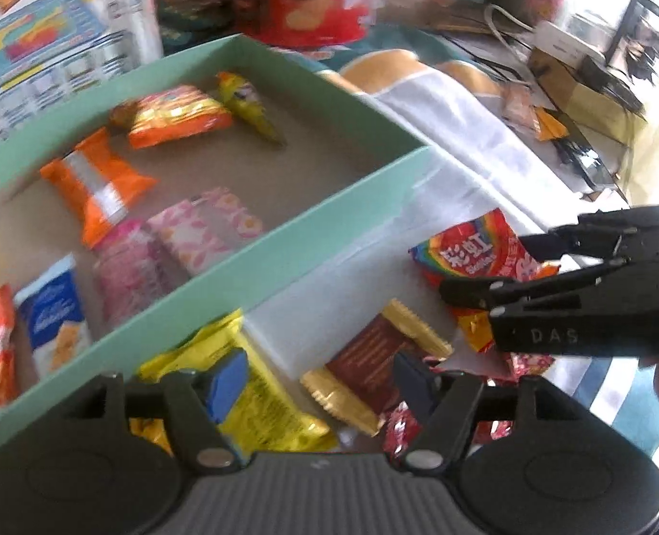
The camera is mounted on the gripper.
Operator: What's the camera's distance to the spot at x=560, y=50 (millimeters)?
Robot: Around 450 mm.
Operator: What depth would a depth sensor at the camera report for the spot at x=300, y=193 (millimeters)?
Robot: Roughly 256 mm from the viewpoint.
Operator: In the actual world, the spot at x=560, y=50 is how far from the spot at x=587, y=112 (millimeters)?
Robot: My estimate is 124 mm.
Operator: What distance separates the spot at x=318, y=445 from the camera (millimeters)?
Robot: Close to 160 mm.
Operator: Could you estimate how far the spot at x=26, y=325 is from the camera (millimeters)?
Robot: Somewhere near 163 mm.
